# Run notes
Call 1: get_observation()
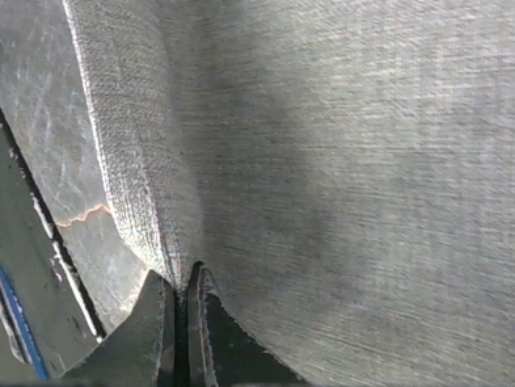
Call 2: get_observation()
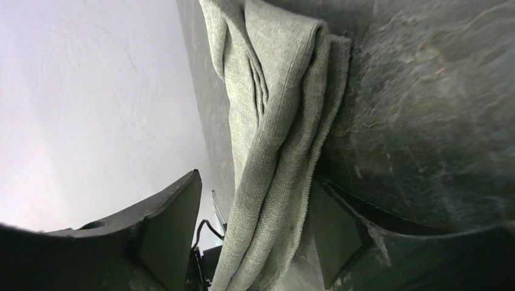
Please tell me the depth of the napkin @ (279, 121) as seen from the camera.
That's 11.5 centimetres.
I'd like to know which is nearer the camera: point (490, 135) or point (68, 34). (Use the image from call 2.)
Point (490, 135) is nearer the lens.
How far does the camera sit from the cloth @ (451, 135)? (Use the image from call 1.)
13.8 centimetres or so.
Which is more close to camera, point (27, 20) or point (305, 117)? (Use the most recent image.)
Point (305, 117) is nearer.
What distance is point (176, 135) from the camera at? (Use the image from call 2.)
About 76.0 centimetres from the camera.
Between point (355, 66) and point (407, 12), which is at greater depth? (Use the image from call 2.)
point (355, 66)
